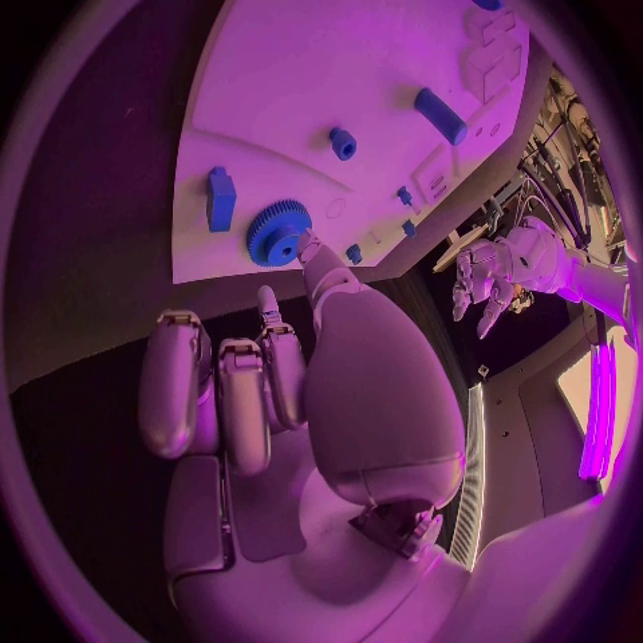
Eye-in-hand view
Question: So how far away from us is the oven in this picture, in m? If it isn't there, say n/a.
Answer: n/a

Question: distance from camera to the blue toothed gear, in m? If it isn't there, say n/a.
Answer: Roughly 0.134 m.

